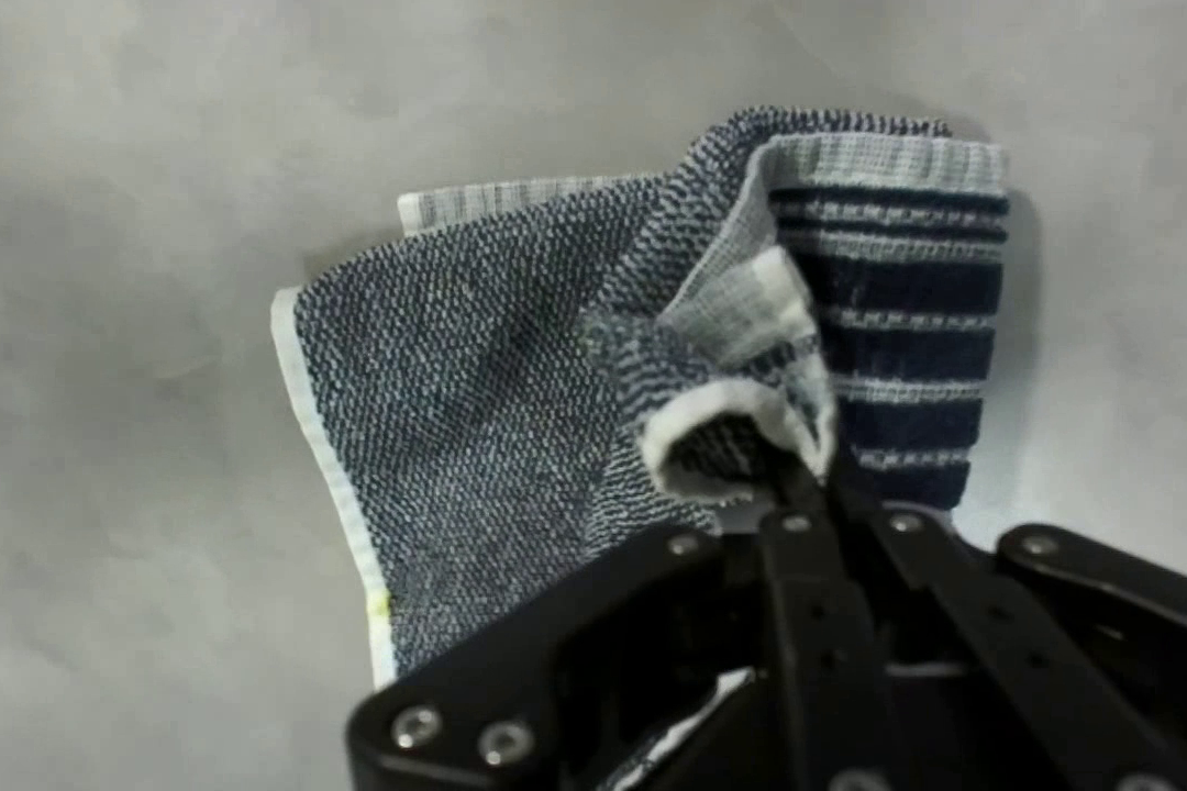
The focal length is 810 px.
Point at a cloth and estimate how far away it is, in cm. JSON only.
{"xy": [738, 338], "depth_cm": 20.0}
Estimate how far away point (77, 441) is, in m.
0.335
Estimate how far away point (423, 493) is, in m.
0.286
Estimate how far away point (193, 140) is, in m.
0.296
